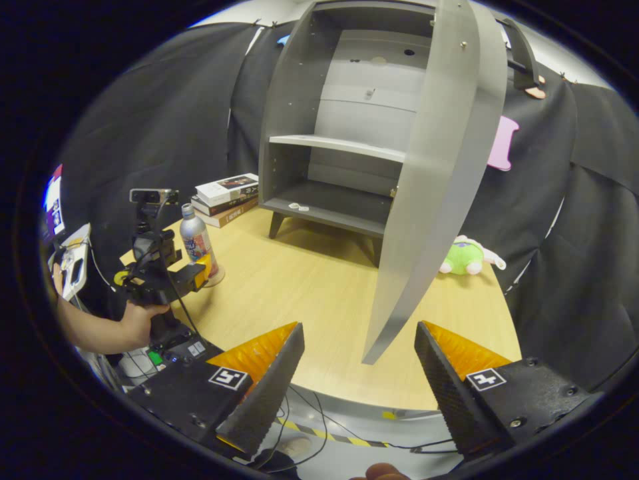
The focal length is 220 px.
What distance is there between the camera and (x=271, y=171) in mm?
498

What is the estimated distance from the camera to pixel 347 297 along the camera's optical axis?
433mm

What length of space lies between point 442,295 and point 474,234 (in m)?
0.486

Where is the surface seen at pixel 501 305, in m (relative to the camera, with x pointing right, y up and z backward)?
(0.484, -0.205, -0.393)

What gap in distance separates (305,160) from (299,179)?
0.071m

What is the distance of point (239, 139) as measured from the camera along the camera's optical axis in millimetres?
871

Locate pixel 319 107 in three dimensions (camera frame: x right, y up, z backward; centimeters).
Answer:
(-2.1, 46.0, -53.9)

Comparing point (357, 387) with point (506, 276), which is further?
point (506, 276)

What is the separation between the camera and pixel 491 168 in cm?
57.0

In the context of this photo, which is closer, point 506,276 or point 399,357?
point 399,357

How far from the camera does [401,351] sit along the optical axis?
31.7 centimetres

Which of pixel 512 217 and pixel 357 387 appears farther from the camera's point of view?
pixel 512 217

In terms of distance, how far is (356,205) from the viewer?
0.570 meters

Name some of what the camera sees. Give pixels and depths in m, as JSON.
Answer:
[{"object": "green plush toy", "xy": [463, 257], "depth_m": 0.466}, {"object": "bottle", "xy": [196, 239], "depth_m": 0.393}, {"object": "cabinet", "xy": [337, 167], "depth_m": 0.655}]

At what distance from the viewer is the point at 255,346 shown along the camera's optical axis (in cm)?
11.0

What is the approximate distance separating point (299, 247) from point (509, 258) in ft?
3.068

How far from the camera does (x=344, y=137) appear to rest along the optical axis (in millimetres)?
583

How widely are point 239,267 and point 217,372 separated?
1.440 feet
